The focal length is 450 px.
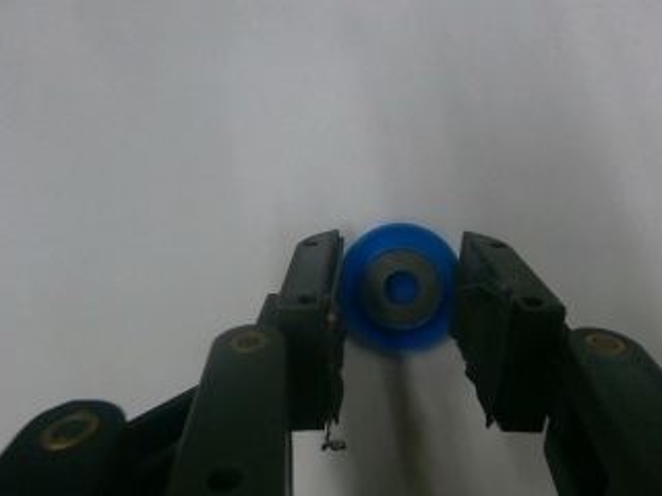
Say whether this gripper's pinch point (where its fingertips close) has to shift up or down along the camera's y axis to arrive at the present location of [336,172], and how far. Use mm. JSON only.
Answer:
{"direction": "up", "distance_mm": 26}

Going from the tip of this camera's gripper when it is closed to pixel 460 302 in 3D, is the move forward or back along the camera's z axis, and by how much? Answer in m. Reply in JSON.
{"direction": "back", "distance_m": 0.028}

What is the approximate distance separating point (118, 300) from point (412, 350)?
2.94 inches

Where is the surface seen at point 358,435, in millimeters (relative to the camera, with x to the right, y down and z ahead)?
(7, 44, 106)

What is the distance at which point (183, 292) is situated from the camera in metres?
0.12

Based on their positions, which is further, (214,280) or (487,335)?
(214,280)

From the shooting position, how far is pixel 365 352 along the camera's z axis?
0.339 feet

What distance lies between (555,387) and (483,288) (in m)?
0.02

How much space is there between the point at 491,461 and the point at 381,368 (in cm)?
3.3

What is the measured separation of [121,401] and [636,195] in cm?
13.9

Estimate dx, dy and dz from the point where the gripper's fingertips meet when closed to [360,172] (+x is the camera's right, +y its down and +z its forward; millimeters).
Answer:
(-7, -26, 6)

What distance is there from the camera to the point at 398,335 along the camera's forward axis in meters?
0.09

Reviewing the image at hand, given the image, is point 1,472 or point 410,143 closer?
point 1,472

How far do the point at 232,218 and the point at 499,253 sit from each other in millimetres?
68

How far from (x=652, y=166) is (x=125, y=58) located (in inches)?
5.74

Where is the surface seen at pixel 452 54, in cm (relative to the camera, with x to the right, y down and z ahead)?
(3.3, -5.3, 12.2)

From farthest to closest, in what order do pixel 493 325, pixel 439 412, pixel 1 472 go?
1. pixel 439 412
2. pixel 493 325
3. pixel 1 472

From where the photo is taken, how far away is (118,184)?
0.12 meters

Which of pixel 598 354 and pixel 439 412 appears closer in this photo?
pixel 598 354

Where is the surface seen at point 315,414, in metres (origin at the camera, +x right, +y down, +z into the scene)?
(-0.003, 0.028, 0.077)

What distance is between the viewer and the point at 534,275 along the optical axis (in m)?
0.07

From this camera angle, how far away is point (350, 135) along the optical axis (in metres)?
0.12

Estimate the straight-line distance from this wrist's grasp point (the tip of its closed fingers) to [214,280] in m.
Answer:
0.04

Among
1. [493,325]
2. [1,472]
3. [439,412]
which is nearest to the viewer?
[1,472]

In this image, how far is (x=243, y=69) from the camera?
125mm

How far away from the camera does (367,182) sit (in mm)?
117

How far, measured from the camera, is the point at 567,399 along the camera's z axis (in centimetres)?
6.8
